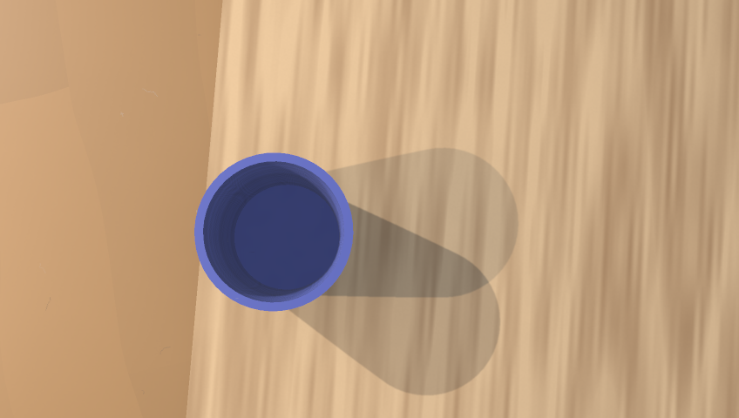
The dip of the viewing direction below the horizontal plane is 86°.
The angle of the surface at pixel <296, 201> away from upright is 90°.
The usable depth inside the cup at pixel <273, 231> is 0.039 m.
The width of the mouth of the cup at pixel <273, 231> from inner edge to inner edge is 0.044 m.
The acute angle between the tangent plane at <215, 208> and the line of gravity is 4°.
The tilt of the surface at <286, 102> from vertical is 90°.
